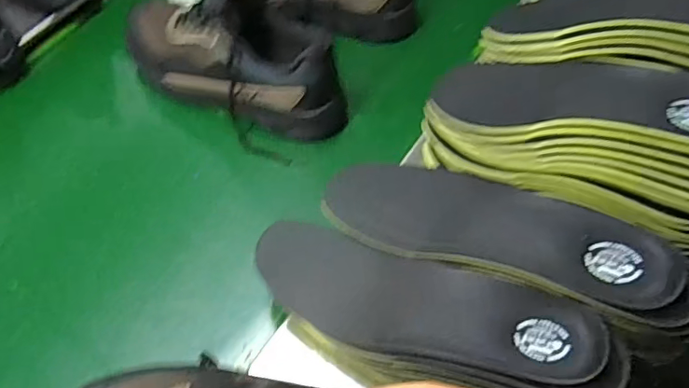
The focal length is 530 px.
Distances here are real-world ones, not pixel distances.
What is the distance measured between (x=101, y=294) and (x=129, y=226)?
89 millimetres

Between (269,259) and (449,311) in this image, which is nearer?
(449,311)

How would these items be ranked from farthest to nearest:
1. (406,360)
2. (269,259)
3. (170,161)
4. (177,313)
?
(170,161) > (177,313) > (269,259) > (406,360)

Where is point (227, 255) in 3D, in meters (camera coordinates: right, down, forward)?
(-0.139, 0.073, 0.618)

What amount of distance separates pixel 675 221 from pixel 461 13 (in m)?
0.941

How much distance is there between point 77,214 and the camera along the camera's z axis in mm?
634

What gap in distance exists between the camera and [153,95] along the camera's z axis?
0.744m

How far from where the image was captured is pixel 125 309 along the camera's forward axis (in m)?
0.580

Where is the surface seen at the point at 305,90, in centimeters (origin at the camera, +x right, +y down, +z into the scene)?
(-4.9, -12.3, 65.0)

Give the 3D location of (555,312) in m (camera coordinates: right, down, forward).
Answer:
(0.177, 0.101, 0.449)

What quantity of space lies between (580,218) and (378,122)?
300 millimetres

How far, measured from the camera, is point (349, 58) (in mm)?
939

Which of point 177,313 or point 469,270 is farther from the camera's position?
point 177,313

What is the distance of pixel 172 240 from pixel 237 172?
0.119 metres

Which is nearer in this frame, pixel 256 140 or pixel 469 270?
pixel 469 270

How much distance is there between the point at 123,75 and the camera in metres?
0.768

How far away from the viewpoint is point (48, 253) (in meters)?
0.608

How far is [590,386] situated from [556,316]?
0.060m

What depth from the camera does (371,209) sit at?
55.4 centimetres

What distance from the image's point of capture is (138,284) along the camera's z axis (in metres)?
0.596

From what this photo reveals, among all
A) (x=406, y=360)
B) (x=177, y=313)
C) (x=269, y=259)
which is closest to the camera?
(x=406, y=360)

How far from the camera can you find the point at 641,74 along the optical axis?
524 mm
